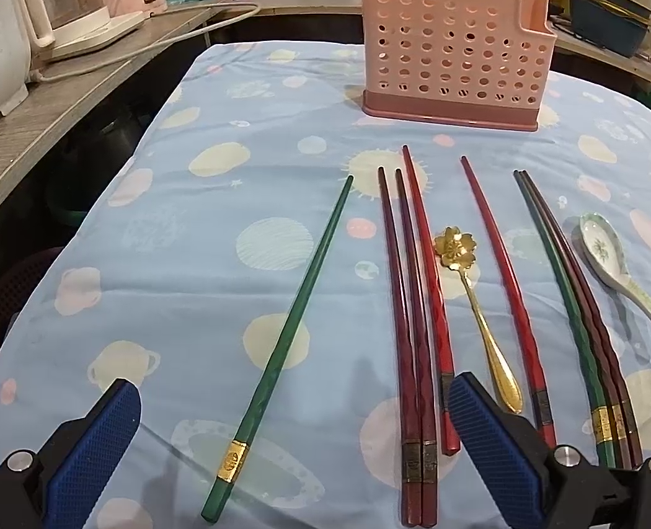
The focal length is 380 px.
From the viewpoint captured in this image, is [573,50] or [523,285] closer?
[523,285]

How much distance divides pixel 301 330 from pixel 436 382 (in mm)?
76

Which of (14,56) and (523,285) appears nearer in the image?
(523,285)

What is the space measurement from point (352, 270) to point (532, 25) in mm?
328

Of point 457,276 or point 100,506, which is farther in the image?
point 457,276

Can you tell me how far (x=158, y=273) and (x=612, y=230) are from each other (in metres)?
0.34

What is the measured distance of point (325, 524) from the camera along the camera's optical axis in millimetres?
136

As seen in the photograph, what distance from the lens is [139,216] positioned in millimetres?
269

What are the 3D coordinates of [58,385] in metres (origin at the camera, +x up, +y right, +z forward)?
(-0.072, -0.156, 0.176)

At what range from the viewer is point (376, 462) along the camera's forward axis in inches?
6.07

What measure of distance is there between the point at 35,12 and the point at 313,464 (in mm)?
655

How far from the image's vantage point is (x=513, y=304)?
0.674 ft

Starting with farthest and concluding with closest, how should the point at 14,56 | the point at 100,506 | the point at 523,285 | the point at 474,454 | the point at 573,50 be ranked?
the point at 573,50 → the point at 14,56 → the point at 523,285 → the point at 100,506 → the point at 474,454

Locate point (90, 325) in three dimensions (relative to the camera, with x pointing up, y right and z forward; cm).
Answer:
(-3.8, -14.6, 20.4)

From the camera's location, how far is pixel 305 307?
0.690ft

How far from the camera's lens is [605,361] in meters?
0.17

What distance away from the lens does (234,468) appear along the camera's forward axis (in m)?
0.15

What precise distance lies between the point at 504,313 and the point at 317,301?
11.0cm

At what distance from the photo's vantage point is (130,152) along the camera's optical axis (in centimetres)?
56.7

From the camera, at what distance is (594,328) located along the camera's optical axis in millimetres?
188

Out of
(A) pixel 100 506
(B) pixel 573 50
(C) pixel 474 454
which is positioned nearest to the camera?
(C) pixel 474 454

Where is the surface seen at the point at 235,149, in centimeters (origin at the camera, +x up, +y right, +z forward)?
(10.2, -7.8, 32.0)

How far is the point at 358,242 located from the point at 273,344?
87mm
